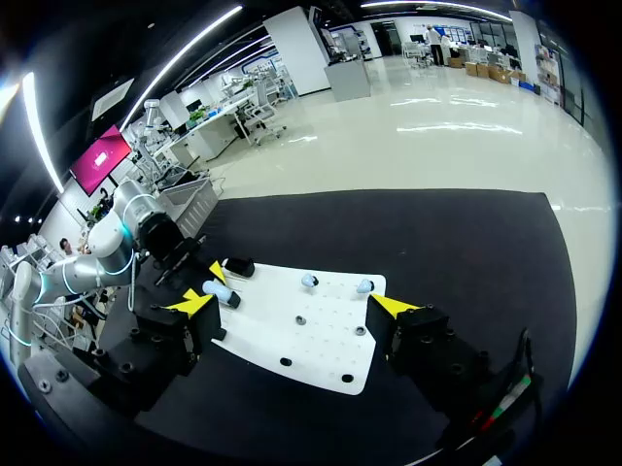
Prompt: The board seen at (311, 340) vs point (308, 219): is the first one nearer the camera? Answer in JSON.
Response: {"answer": true}

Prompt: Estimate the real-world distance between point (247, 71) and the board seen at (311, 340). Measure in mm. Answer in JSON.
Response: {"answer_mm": 6952}

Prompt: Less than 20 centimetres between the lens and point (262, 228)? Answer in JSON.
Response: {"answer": false}

